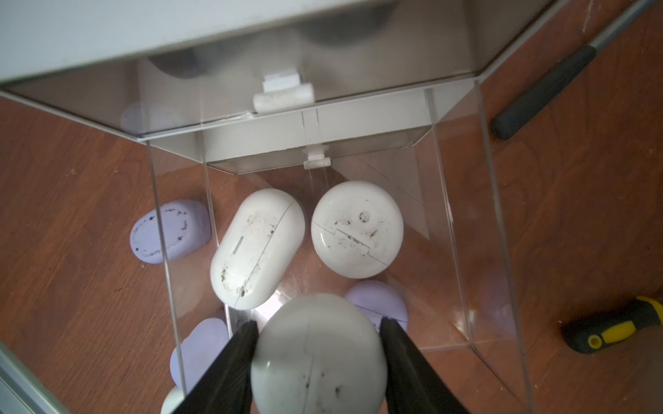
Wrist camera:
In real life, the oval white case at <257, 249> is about 0.06 metres long.
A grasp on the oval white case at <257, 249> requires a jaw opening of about 0.04 metres.
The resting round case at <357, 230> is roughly 0.05 metres across.
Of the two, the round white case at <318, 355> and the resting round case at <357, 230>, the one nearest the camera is the round white case.
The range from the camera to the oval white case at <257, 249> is 0.12 metres.
